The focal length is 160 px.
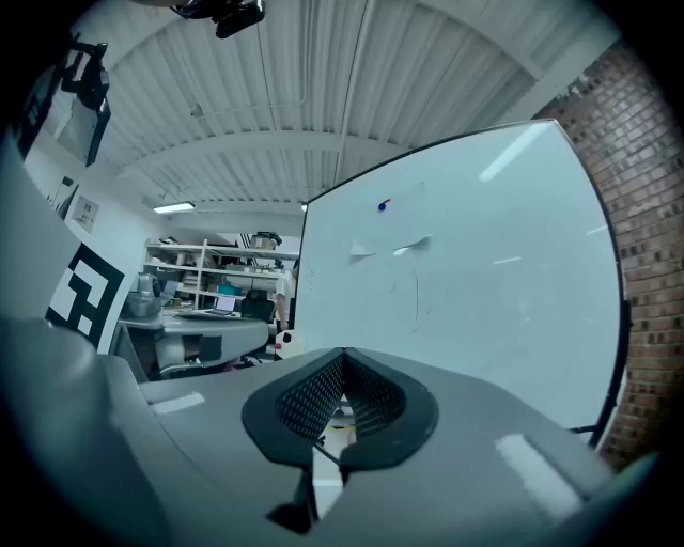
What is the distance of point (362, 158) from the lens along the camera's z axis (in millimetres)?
1792

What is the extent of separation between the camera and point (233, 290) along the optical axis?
101.15 inches

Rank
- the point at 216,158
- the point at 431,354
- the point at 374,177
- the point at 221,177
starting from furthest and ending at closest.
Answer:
the point at 221,177, the point at 216,158, the point at 374,177, the point at 431,354

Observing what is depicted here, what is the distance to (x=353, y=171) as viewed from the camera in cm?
208.0

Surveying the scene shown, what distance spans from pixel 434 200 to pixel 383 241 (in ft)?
0.67

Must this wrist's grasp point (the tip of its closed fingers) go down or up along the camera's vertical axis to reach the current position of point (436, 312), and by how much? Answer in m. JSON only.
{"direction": "down", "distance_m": 0.057}

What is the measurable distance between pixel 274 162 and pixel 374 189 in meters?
2.13

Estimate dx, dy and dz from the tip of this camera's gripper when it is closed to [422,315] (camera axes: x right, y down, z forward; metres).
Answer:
(0.221, 0.070, 0.288)

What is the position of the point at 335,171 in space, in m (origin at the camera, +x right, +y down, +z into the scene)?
(-0.105, -1.433, 2.139)

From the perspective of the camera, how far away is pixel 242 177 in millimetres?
2208

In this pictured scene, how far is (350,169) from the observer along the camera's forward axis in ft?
6.70

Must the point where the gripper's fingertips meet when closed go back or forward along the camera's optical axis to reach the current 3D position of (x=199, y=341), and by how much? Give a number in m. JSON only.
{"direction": "back", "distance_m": 0.027}

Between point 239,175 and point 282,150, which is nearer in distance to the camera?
point 282,150

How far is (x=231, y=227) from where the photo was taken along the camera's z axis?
3.12 meters

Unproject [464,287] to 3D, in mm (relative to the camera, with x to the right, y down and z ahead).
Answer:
(298, 45, 338)

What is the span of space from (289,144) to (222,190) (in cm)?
191.0

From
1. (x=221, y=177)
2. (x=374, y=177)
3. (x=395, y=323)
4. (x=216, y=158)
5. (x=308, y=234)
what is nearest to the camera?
(x=395, y=323)

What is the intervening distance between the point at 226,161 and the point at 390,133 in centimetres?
228.7

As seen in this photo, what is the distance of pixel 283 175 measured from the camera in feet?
7.33

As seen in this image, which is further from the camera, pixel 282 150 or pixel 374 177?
pixel 282 150

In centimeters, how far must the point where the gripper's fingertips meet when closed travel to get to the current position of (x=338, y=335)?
50.6

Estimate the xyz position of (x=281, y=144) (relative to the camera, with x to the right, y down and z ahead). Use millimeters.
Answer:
(-715, -1476, 1558)

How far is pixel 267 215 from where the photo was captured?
3.20m

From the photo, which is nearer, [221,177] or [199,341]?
[199,341]

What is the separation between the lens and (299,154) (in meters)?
1.81

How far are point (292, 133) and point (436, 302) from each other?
214.3 cm

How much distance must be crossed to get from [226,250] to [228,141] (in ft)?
5.88
